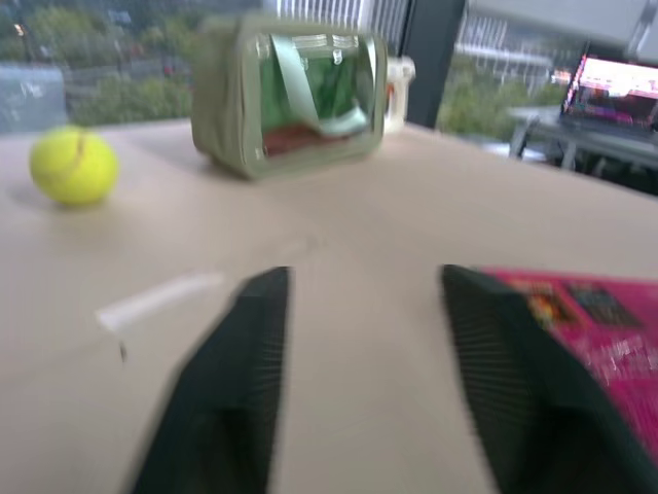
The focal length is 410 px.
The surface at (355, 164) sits 0.616 m from the camera.
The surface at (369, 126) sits 0.599 m from the camera.
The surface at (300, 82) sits 0.460 m from the camera.
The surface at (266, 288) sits 0.087 m from the camera.
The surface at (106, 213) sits 0.380 m from the camera.
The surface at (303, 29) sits 0.459 m from the camera.
